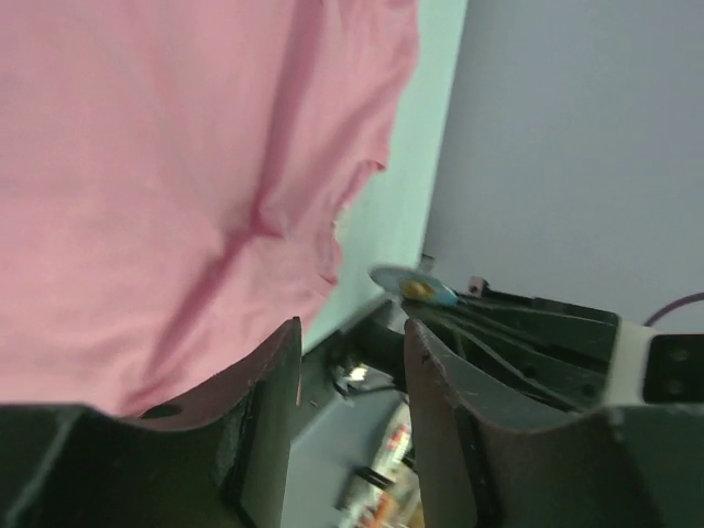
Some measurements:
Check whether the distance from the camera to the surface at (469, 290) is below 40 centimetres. yes
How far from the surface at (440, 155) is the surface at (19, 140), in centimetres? ~70.4 centimetres
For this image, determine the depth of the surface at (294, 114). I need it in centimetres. ~34.5 centimetres
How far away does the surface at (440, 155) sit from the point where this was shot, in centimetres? ~80.5 centimetres
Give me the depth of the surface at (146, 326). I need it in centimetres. ~28.5 centimetres
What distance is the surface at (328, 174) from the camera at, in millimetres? ~411 millimetres
